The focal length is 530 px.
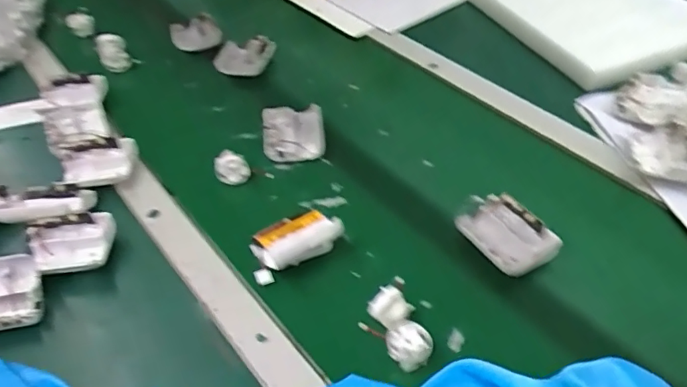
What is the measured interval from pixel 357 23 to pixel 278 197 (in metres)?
0.539

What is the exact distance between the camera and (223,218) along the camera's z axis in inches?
25.91

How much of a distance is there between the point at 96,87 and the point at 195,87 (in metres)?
0.137

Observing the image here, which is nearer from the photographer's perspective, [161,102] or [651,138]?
[651,138]

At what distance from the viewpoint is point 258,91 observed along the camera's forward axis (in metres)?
0.804

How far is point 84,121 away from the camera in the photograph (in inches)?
27.89

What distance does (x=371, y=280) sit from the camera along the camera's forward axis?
0.553 m

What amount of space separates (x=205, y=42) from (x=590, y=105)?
573 millimetres

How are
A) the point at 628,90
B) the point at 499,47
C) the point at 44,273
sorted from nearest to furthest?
the point at 44,273 < the point at 628,90 < the point at 499,47

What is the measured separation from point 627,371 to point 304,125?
487mm

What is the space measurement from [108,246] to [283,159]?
0.724 feet

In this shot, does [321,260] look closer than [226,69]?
Yes

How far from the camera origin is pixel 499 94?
29.62 inches

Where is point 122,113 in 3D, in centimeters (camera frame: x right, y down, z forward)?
(-32.6, -11.8, 78.5)

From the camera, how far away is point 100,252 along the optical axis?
1.844 feet

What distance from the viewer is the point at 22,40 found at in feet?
2.810

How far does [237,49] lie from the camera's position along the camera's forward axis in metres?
0.799

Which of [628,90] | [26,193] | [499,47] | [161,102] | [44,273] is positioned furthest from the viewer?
[499,47]

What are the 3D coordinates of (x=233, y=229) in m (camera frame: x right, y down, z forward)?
(-0.135, 0.044, 0.655)

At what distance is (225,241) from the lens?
2.165 ft

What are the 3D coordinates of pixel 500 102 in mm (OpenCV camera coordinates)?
(221, -128, 752)

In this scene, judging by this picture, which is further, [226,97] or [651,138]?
[226,97]

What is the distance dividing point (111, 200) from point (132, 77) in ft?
0.894
